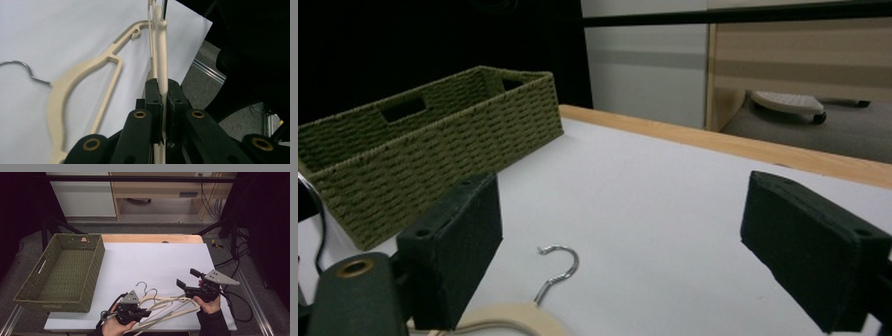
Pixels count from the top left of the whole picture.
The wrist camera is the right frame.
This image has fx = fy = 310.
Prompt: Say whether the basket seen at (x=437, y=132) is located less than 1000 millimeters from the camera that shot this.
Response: yes

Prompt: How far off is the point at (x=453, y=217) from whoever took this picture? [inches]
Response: 2.8 inches

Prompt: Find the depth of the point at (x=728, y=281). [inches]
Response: 11.2 inches

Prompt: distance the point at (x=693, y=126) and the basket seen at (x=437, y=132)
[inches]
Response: 55.7 inches

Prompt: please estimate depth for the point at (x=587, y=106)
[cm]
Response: 163.4 centimeters

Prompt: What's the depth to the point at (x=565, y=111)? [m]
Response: 0.744 meters

